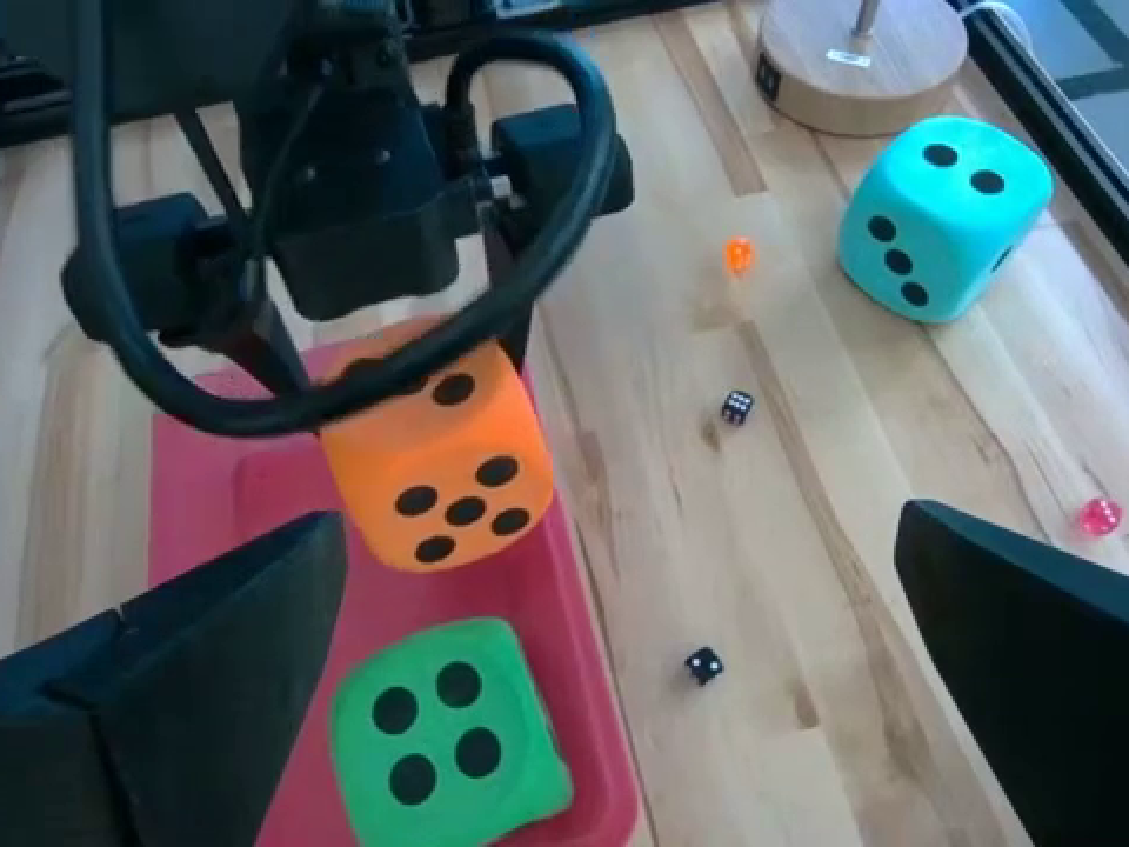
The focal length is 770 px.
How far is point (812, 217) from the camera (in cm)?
49.3
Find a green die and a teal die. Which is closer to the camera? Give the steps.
Green die: at (455, 775), depth: about 27.7 cm
Teal die: at (956, 189), depth: about 39.3 cm
Compare the depths: 27.7 < 39.3
Closer: green die
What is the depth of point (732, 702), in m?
0.358
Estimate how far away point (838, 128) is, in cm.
51.9
